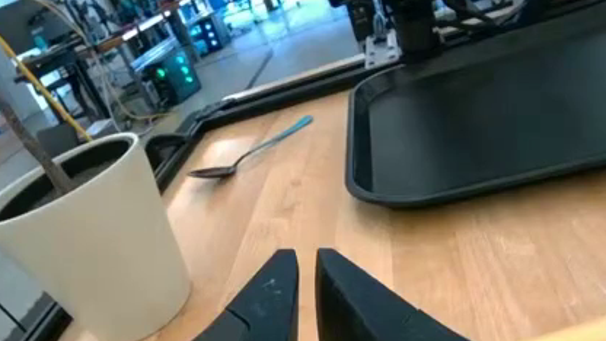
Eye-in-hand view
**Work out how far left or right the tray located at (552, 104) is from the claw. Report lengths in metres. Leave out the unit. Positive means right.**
+0.26

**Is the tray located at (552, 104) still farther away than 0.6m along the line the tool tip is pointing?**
No

